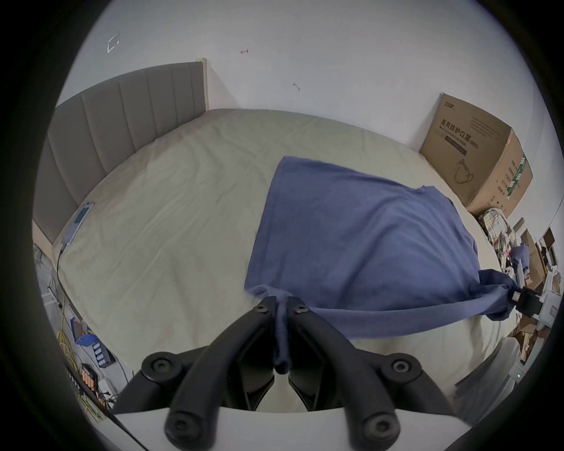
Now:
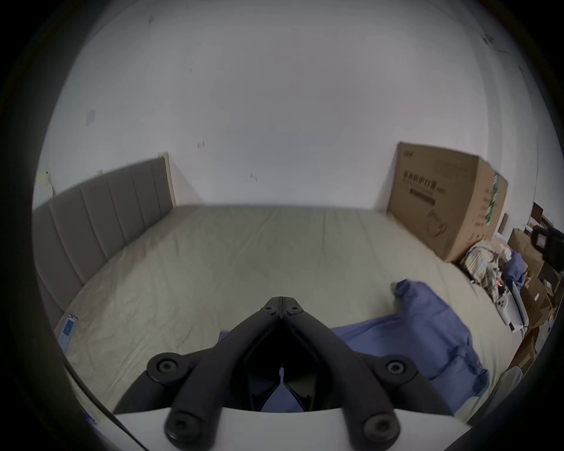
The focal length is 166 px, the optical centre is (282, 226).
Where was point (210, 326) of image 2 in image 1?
[258, 180]
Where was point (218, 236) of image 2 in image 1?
[260, 125]
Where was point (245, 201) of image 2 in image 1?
[284, 108]
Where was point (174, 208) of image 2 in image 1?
[206, 110]
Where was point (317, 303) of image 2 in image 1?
[364, 182]
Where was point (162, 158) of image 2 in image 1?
[200, 63]
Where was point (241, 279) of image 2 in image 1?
[289, 152]
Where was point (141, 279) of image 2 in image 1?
[176, 152]
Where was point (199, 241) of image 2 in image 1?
[240, 127]
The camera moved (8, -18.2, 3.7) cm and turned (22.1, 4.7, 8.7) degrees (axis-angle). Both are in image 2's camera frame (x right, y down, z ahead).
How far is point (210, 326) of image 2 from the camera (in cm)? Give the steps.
Match in image 1: (258, 180)
Lens distortion: too large to triangulate
Estimated depth ~ 31.1 cm
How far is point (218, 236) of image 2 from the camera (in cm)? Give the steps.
Match in image 1: (260, 125)
Lens distortion: too large to triangulate
Estimated depth ~ 66.1 cm
